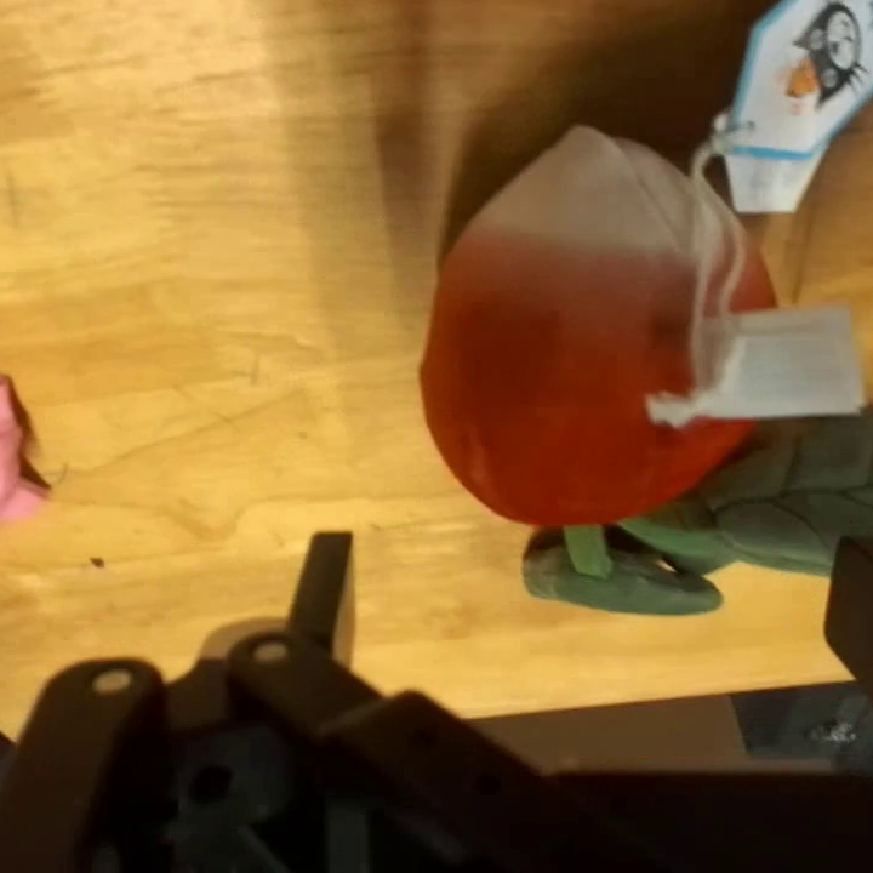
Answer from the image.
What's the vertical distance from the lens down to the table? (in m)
0.182
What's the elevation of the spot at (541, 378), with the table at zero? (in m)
0.057
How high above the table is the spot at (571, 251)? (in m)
0.039
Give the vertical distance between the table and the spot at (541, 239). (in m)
0.035
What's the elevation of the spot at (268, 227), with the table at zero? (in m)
0.000
